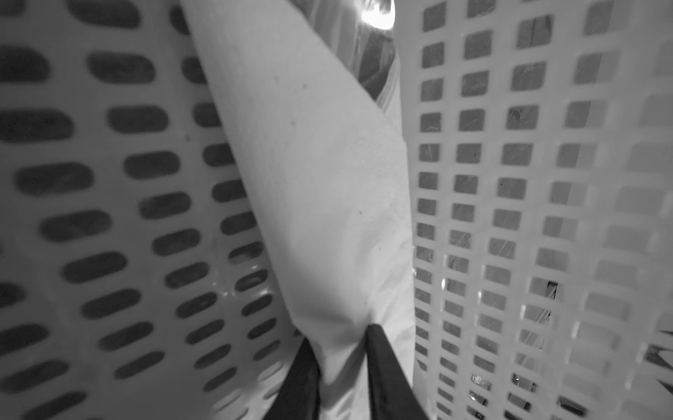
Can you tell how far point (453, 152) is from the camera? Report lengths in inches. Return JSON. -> {"estimate_in": 3.3}
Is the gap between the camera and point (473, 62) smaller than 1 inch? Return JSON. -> {"estimate": false}
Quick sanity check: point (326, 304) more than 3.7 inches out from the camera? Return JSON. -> {"estimate": false}
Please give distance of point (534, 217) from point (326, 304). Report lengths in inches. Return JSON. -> {"estimate_in": 2.7}
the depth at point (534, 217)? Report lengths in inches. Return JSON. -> {"estimate_in": 2.9}
